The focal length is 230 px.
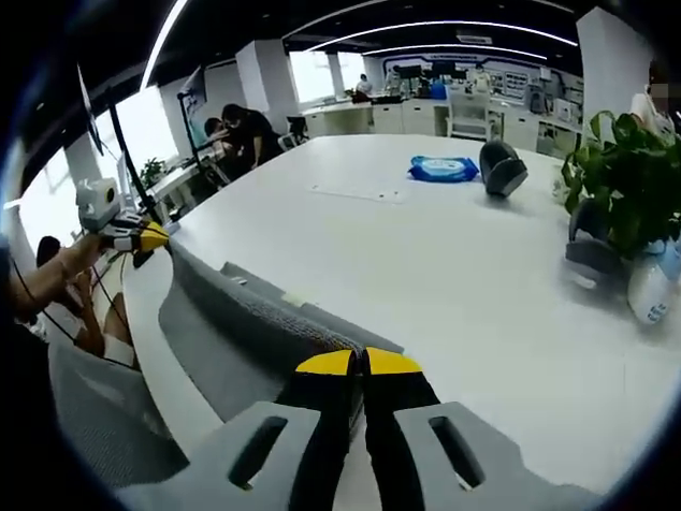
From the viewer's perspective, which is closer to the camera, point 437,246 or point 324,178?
point 437,246

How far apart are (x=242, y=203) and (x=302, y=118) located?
301.2 cm

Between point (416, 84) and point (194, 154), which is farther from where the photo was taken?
point (416, 84)

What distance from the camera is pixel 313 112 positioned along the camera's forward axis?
9.556 ft

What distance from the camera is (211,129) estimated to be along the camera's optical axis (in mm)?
2298

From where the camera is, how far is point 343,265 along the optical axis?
0.346 meters

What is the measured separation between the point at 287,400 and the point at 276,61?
16.440 feet

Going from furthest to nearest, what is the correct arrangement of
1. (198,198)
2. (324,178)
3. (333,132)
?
1. (333,132)
2. (198,198)
3. (324,178)

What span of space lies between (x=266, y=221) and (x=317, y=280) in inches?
9.77

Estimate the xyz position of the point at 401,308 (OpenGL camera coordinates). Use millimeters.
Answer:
(74, -66, -268)

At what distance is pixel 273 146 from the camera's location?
196.8 centimetres

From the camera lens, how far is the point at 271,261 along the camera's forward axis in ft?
1.282

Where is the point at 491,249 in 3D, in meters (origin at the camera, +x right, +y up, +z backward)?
(0.237, 0.008, -0.300)

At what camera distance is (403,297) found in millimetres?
279

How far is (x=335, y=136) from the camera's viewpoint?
42.38 inches

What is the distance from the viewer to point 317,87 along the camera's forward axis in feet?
14.303

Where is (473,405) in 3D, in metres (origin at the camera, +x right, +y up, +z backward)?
(0.126, -0.149, -0.157)

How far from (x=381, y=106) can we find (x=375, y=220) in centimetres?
258.9

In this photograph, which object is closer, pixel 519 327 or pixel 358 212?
pixel 519 327

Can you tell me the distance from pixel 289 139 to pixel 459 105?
6.338ft

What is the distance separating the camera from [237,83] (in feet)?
10.920

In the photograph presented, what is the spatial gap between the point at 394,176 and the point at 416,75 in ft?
19.344

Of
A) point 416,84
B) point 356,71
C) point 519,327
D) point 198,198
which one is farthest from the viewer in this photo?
point 356,71
